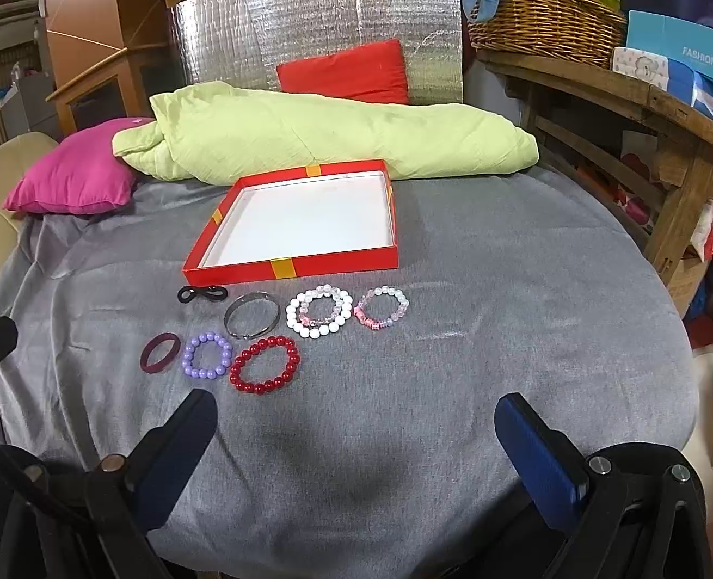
Q1. in the picture how much farther away the point at (90, 155) is than the point at (400, 487)
A) 356 mm B) 242 mm C) 523 mm
A1. A

Q2. How far apart are the point at (128, 361) and the point at (400, 487) in real space, point to point?
A) 312 mm B) 671 mm C) 145 mm
A2. A

Q3. When you look at this picture and think about how far things are from the camera, which would you say is nearer, the point at (269, 17) or the point at (239, 414)?
A) the point at (269, 17) B) the point at (239, 414)
A3. B

